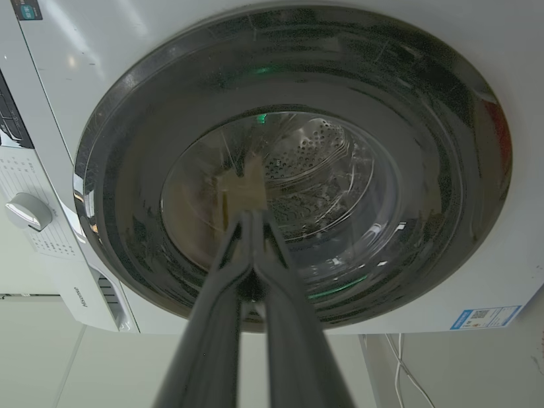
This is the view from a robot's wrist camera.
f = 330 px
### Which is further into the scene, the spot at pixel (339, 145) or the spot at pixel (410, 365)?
spot at pixel (410, 365)

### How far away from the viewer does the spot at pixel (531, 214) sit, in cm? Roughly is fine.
46

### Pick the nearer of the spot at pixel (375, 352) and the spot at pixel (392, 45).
spot at pixel (392, 45)

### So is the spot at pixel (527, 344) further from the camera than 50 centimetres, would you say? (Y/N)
Y

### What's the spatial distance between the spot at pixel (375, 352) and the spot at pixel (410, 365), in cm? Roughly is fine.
28

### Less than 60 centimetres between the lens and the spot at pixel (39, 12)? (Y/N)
Y

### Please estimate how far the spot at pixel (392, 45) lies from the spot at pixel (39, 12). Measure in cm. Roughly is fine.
33

